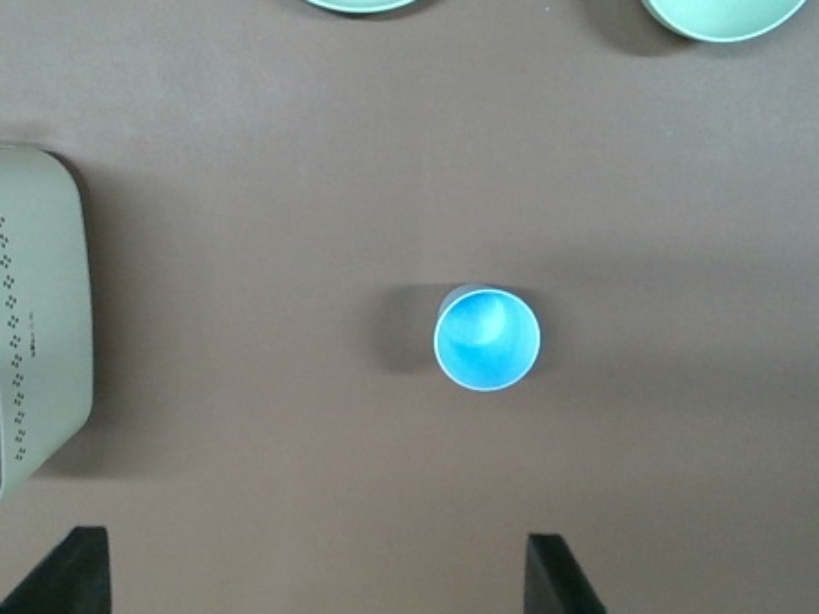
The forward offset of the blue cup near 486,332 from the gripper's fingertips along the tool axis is four hundred thirty-two millimetres.
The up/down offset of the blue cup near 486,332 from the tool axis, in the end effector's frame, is one millimetre up.
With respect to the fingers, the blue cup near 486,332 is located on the right.
